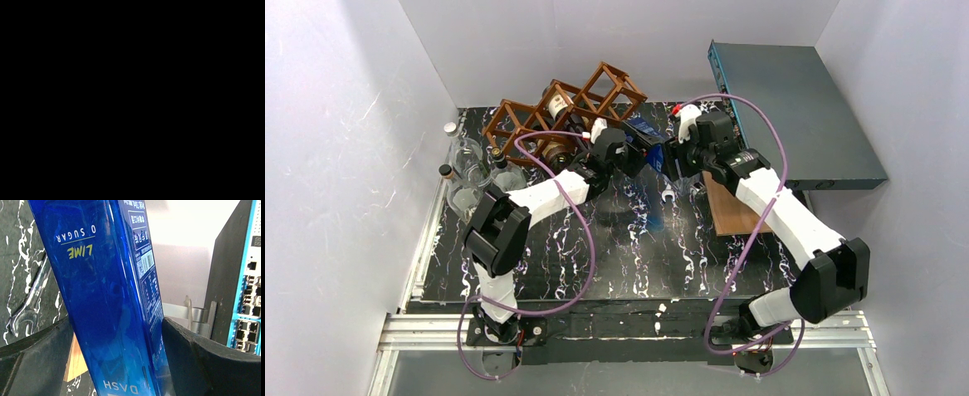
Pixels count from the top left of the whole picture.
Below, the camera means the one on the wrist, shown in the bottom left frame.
Query: I need to line up with the blue bottle at pixel (101, 281). How far sideways? No need to be exact.
Result: Left by 1 cm.
